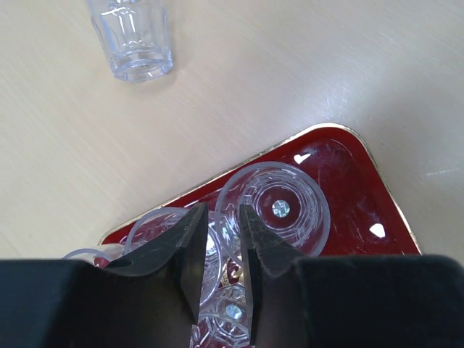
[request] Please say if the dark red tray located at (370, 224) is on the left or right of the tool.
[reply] right
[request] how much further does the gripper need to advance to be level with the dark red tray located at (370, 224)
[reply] roughly 2.3 centimetres
